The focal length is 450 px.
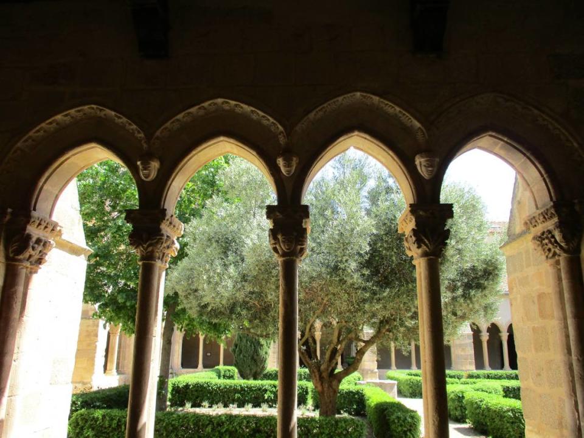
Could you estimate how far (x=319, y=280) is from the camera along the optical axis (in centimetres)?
706

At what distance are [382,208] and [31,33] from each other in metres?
5.44

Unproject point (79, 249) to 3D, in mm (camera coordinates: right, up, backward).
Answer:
(-2093, -297, -4480)

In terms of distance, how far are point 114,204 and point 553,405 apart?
8.35 metres

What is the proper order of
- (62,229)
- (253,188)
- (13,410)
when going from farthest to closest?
1. (253,188)
2. (62,229)
3. (13,410)

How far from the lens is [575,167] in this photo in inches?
128

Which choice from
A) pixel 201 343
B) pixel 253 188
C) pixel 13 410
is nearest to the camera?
pixel 13 410

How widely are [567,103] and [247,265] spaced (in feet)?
17.3

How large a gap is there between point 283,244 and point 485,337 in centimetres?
1583

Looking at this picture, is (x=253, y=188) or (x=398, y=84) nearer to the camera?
(x=398, y=84)

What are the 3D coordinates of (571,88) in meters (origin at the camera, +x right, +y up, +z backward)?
(2.06, 0.96, -3.34)

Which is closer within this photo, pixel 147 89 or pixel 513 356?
pixel 147 89

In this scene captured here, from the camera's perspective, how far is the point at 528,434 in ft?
12.2

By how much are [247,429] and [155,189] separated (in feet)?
14.3

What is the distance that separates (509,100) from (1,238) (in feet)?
12.8

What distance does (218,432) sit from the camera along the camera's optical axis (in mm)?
6430

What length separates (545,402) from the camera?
348 centimetres

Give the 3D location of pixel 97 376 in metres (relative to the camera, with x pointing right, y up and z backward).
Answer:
(-5.65, -4.56, -13.15)

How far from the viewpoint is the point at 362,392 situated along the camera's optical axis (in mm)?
10344

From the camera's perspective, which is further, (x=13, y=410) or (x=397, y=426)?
(x=397, y=426)

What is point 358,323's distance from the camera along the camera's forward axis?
24.1ft

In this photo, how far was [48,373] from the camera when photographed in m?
3.94

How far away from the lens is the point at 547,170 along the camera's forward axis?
3270mm
